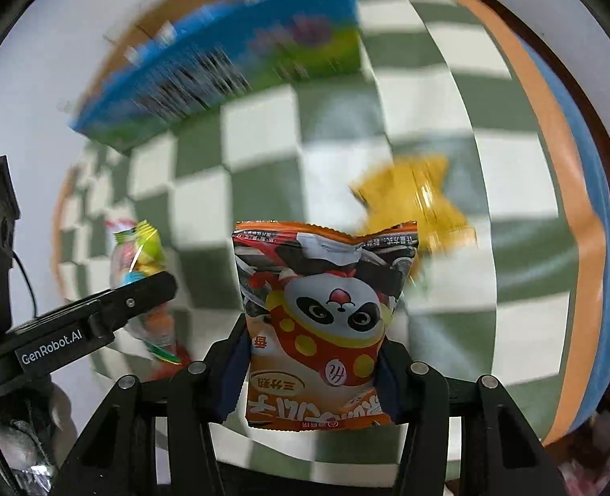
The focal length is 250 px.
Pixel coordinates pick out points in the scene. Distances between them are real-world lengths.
The straight-line distance between pixel [235, 358] and pixel [359, 307] is 5 cm.
From the viewpoint of this photo, pixel [393, 276] is 9 cm away.
The distance between the lens and pixel [372, 82] is 19 cm.
The depth of pixel [400, 358] is 9 cm.
As the crow flies, pixel [416, 113] to pixel [443, 64] is 7 cm.
Pixel [359, 307] lies at roughly 9 cm from the camera.
Pixel [400, 358] lies at a distance from pixel [393, 276] of about 3 cm.
